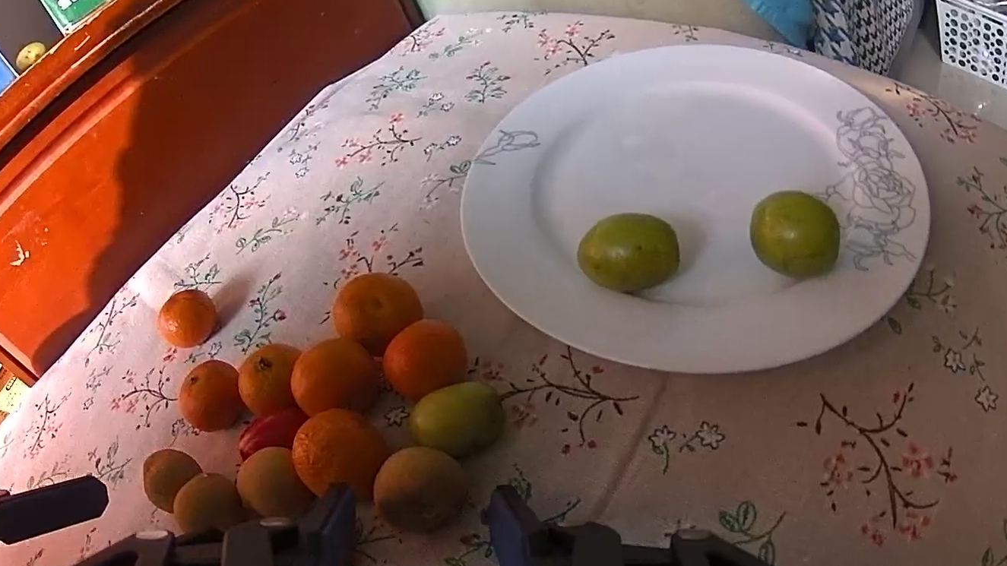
With the gripper opened to 5 cm, will the brownish fruit near 419,488 fit between the fingers? Return JSON.
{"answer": true}
Between the white plate near 692,105 and the flowered tablecloth near 768,461, which is nearer the lens? Return JSON.
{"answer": "flowered tablecloth"}
Quick check: how far is the white plate near 692,105 from the brownish fruit near 419,488? I need it in centimetres. Round it. Return JSON.
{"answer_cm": 22}
